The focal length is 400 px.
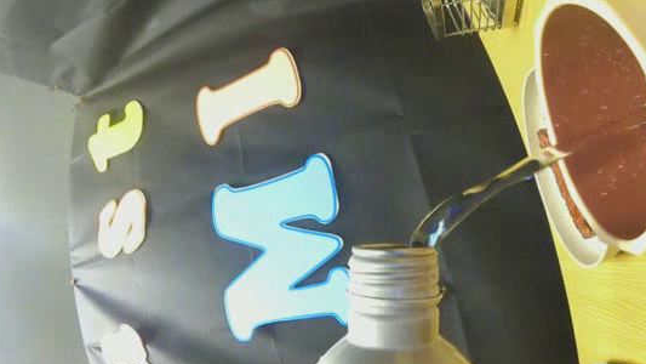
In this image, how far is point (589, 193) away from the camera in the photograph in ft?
0.30

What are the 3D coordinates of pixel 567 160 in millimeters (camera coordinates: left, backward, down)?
(-70, -100, -9)

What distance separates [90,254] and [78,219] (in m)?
0.16

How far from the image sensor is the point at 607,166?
0.294ft

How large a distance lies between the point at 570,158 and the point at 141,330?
99.6cm

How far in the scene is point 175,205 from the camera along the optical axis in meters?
0.86

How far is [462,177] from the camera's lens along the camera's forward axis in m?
0.59

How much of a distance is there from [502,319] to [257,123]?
2.015ft

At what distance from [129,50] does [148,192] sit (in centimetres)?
55.4

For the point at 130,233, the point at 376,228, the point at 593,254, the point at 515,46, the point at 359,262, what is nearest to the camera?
the point at 359,262

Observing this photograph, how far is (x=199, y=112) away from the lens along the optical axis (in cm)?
89.5

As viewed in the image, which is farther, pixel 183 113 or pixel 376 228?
pixel 183 113

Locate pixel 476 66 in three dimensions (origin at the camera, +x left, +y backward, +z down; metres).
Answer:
(-0.253, -0.626, -0.238)

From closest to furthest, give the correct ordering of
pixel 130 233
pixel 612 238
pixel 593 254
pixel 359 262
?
pixel 612 238 → pixel 359 262 → pixel 593 254 → pixel 130 233

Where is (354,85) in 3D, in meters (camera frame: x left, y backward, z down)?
(-0.052, -0.718, -0.206)

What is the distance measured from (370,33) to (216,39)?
0.43m

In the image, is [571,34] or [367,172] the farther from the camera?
[367,172]

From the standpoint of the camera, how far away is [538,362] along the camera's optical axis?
461 mm

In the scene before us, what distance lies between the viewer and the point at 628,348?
0.22 metres

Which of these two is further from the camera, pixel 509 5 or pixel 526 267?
pixel 526 267

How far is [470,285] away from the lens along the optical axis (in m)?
0.54

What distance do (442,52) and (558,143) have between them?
62.9cm

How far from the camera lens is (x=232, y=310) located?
0.71 metres
